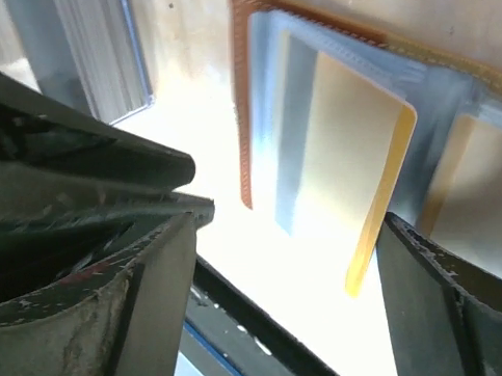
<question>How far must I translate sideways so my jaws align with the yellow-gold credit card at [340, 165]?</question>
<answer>1.8 cm right.</answer>
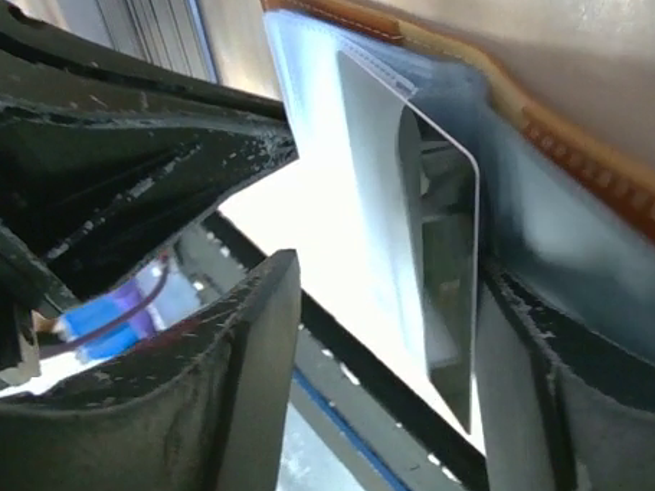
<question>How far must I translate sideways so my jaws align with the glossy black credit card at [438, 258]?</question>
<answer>1.2 cm right.</answer>
